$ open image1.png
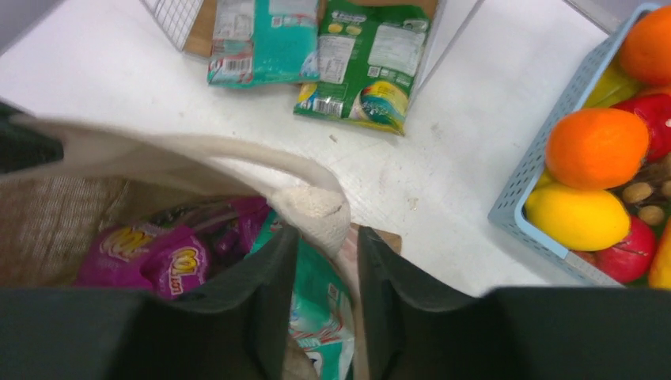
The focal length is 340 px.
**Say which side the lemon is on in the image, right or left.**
Right

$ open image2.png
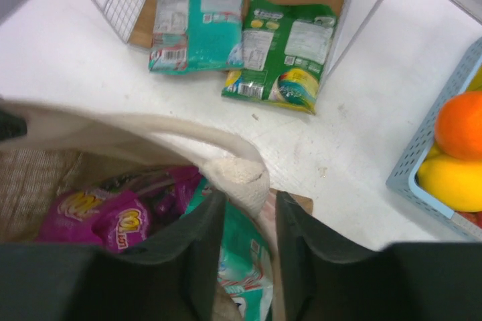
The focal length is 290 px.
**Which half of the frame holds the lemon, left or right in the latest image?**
Right

